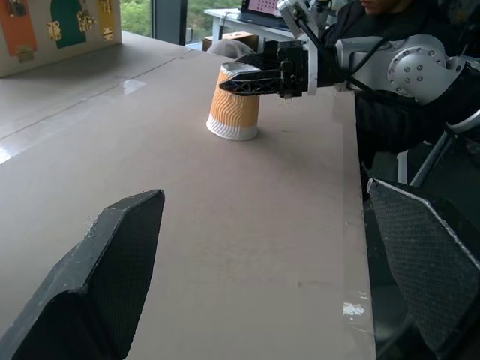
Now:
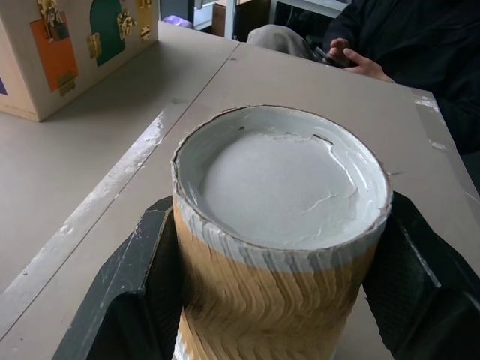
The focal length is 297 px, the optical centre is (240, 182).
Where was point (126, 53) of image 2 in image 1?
[87, 45]
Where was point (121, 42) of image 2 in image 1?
[81, 34]
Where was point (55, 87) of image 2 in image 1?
[14, 53]
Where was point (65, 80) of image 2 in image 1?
[25, 51]
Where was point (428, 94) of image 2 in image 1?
[354, 93]
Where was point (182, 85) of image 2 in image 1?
[128, 69]
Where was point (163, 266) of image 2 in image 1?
on the gripper
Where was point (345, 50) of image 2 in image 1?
hidden
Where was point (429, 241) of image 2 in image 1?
on the gripper
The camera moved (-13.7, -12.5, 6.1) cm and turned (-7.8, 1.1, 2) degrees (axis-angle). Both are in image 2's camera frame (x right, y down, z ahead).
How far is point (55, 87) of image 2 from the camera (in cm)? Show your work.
Same point in image 1: (14, 53)
Lens distortion: small
With the camera's turn undone = (14, 53) rotated by (7.8, -1.1, -2) degrees = (-17, 8)
Shift in y = 8 - 87 = -79 px
Pixels from centre = 8 - 182 = -174 px
Depth = (focal length * move down - pixels from centre * move ahead) / shift = (297 * (-12.5) - (-174) * 6.1) / (-79) = (-3712.5 - (-1061.4)) / (-79) = -2651.1 / (-79) = 33.6 cm
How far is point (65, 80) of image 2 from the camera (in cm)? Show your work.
Same point in image 1: (25, 51)
Lens distortion: too large to triangulate
Estimated depth: about 34.4 cm
